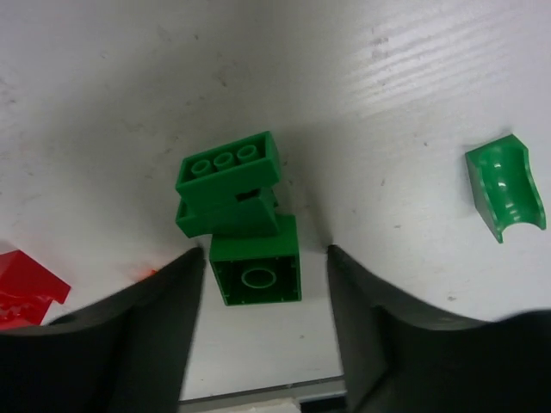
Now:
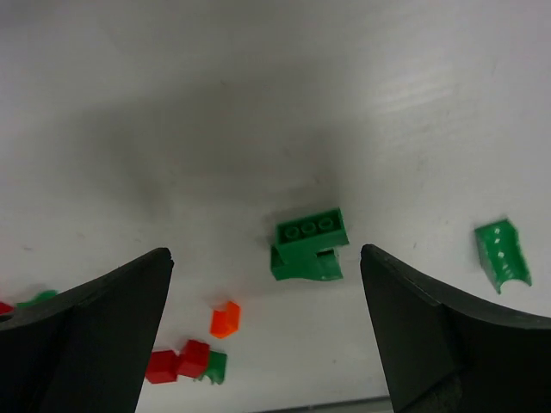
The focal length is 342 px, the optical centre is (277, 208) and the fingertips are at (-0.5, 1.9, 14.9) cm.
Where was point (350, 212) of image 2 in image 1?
[285, 135]
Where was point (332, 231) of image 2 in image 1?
[255, 163]
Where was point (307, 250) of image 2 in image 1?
[223, 192]
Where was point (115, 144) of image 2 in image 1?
out of view
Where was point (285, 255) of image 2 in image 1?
[191, 200]
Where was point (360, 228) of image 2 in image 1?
[299, 158]
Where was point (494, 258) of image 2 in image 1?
[493, 193]
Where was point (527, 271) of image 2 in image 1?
[540, 208]
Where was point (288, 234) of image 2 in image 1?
[196, 169]
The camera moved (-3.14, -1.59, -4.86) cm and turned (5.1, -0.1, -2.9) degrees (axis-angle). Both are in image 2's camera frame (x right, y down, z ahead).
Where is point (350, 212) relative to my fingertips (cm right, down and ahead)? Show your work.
Match in image 1: (285, 135)
Lens distortion: small
Without the rotation = (285, 135) rotated by (-5.1, 0.1, 2.9) degrees = (288, 167)
Shift in x = 288 - 350 = -62 px
Pixels from centre = 288 - 277 = 11 px
Depth = (focal length × move right - pixels from centre × move ahead) / shift = (342 × (-3.14) - 11 × (-4.86)) / (-62) = (-1073.88 - (-53.46)) / (-62) = -1020.42 / (-62) = 16.5 cm
Right of the camera = (x - centre x) × depth / focal length = (350 - 277) × 16.5 / 342 = 3.5 cm
Down from the camera = (y - centre y) × depth / focal length = (212 - 208) × 16.5 / 342 = 0.2 cm
Offset = (right, down, depth) - fingertips = (3.5, 0.2, 16.5) - (-0.5, 1.9, 14.9) = (4.0, -1.7, 1.6) cm
Between the fingers? no
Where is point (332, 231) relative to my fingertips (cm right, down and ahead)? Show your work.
Match in image 1: (255, 163)
Lens distortion: small
Without the rotation = (255, 163) rotated by (-5.1, 0.1, 2.9) degrees = (257, 193)
Shift in x = 257 - 332 = -75 px
Pixels from centre = 257 - 277 = -20 px
Depth = (focal length × move right - pixels from centre × move ahead) / shift = (342 × (-3.14) - (-20) × (-4.86)) / (-75) = (-1073.88 - 97.2) / (-75) = -1171.08 / (-75) = 15.6 cm
Right of the camera = (x - centre x) × depth / focal length = (332 - 277) × 15.6 / 342 = 2.5 cm
Down from the camera = (y - centre y) × depth / focal length = (231 - 208) × 15.6 / 342 = 1.0 cm
Offset = (right, down, depth) - fingertips = (2.5, 1.0, 15.6) - (-0.5, 1.9, 14.9) = (3.0, -0.9, 0.7) cm
Between the fingers? maybe
